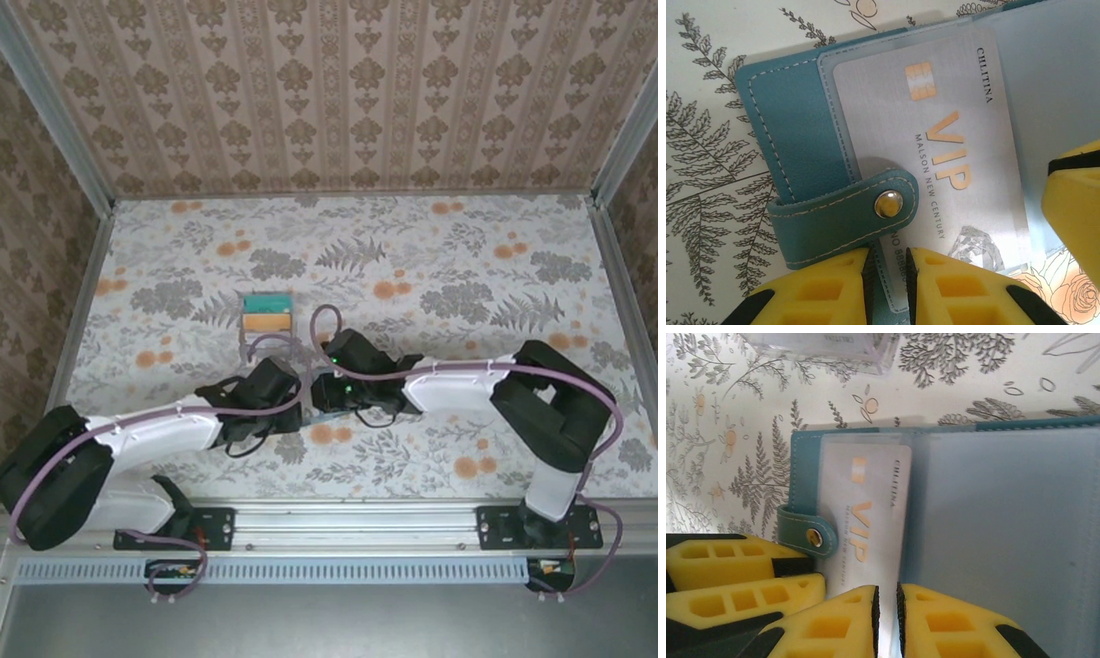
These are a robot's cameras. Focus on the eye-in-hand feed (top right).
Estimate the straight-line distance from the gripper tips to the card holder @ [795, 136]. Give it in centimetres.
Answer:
5.3
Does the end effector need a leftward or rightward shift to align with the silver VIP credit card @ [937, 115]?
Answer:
right
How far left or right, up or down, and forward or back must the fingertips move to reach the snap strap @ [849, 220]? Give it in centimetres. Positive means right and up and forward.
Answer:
(-1.3, +2.1, -0.4)
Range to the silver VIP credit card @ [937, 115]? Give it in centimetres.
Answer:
9.0
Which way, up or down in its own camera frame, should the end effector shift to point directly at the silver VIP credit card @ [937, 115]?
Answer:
up
